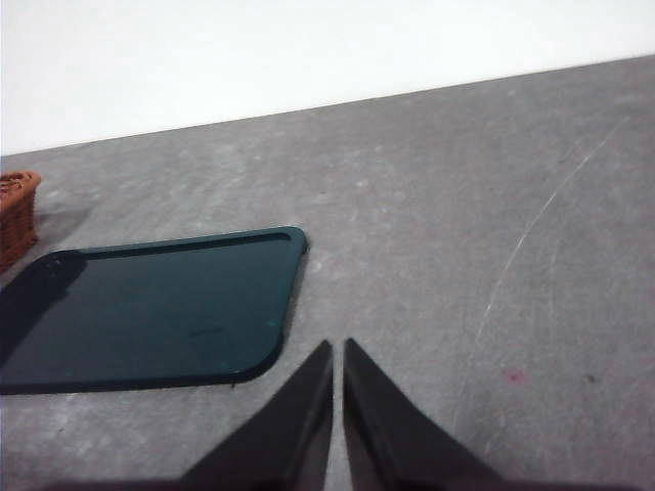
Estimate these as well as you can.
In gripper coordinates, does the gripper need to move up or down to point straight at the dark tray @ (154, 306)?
Down

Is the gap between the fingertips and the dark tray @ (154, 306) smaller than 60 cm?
Yes

